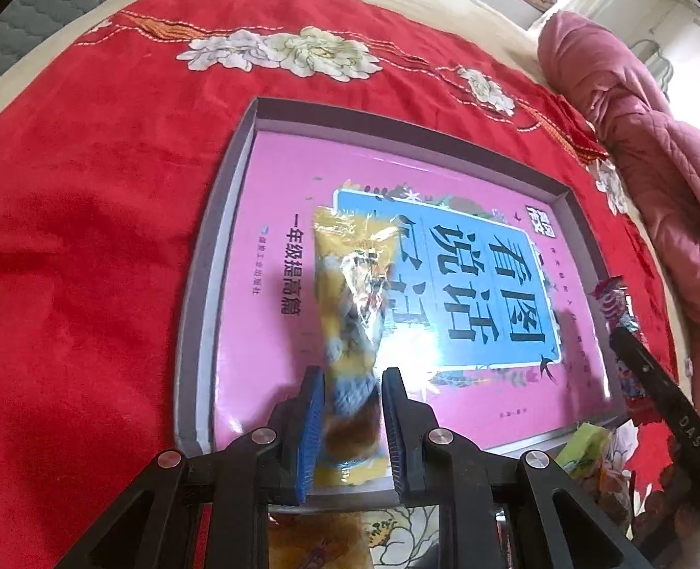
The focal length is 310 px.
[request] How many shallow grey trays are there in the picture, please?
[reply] There is one shallow grey tray.
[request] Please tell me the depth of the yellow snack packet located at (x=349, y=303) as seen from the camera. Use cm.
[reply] Roughly 10.6 cm from the viewpoint.
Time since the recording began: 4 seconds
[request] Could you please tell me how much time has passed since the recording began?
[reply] 4 seconds have passed since the recording began.
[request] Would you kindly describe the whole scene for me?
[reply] A shallow grey tray rests on a red cloth decorated with pale flowers, and a pink and blue cover with Chinese writing lies inside it. Dark gripper fingers reach in from the bottom on either side of a shiny gold packet. More wrappers are visible near the lower right, and a pink quilted fabric is bunched up at the upper right.
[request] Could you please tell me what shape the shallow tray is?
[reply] The shallow tray is rectangular with rounded corners.
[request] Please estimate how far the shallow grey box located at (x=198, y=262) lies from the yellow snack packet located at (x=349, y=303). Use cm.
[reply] Somewhere around 6.7 cm.
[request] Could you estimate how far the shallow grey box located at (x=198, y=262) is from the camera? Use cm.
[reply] Estimated at 12.2 cm.
